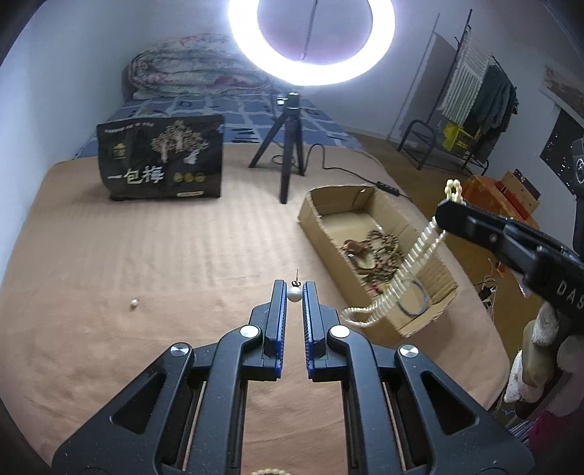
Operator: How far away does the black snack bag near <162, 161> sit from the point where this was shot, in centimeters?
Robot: Approx. 31.7 centimeters.
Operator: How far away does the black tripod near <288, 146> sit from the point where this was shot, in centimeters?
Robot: Approx. 38.8 centimeters.
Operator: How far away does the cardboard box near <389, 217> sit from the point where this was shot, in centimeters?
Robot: Approx. 40.2 centimeters.
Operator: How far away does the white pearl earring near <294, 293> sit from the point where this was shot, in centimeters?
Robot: Approx. 12.3 centimeters.
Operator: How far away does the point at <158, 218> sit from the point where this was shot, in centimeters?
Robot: Approx. 32.3 centimeters.
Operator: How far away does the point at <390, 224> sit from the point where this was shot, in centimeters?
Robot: Approx. 40.2 centimeters.
